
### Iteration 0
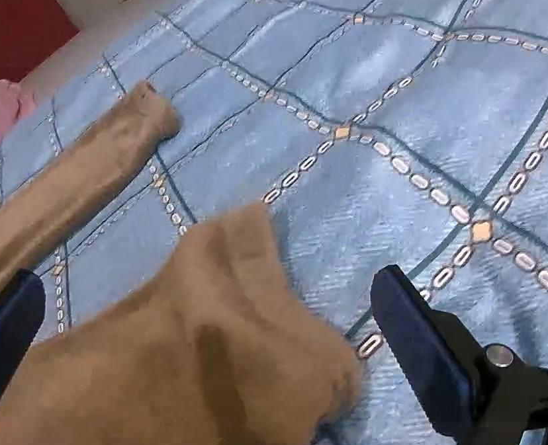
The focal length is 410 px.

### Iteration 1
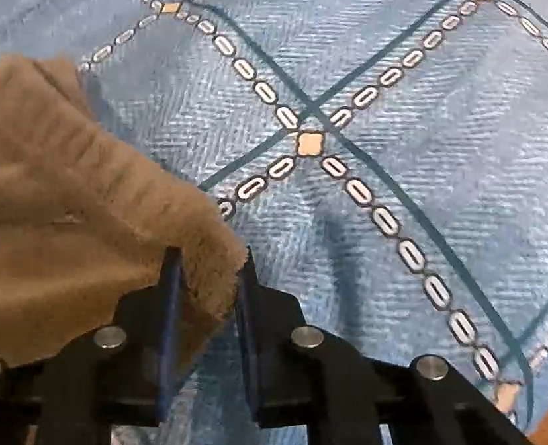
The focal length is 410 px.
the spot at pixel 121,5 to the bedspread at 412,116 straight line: 19.9 centimeters
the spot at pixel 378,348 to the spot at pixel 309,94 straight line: 10.4 centimeters
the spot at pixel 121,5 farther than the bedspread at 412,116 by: 7.3 centimeters
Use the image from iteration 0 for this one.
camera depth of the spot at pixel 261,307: 17.6 centimeters
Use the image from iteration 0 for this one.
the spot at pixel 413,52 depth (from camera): 29.7 centimeters
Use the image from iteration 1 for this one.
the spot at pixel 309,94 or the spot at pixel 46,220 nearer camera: the spot at pixel 46,220
